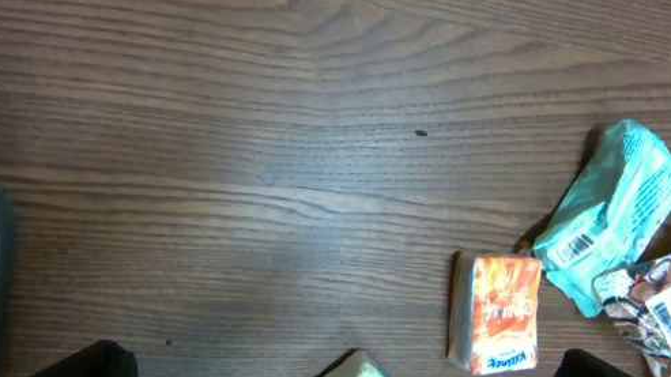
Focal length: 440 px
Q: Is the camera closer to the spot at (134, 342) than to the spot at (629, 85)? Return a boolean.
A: True
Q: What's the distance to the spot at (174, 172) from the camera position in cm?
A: ~26.1 cm.
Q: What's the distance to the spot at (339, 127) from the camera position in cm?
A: ~28.3 cm.
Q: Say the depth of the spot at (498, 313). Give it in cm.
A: ~27.3 cm.
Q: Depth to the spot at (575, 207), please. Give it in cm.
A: ~30.1 cm.
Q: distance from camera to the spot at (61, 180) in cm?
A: ~24.8 cm.
